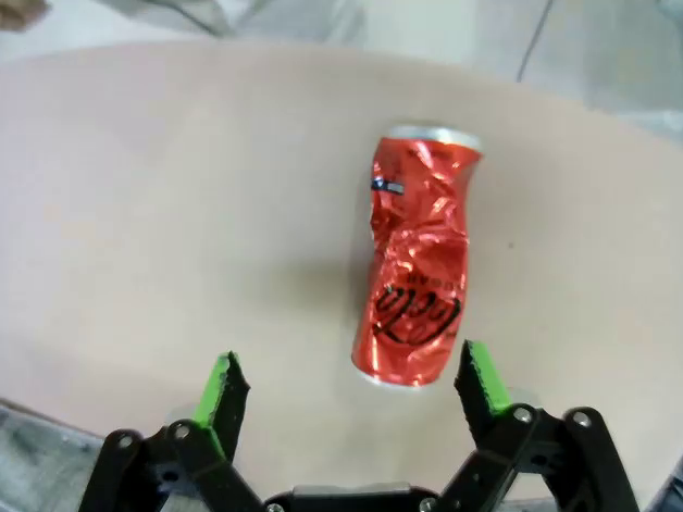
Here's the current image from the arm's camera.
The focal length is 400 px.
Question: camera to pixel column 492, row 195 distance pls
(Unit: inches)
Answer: 8.3in

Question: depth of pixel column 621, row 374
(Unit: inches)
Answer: 8.6in

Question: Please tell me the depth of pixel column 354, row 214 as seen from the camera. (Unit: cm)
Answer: 21.2cm

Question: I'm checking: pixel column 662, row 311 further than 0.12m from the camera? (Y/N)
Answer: Y

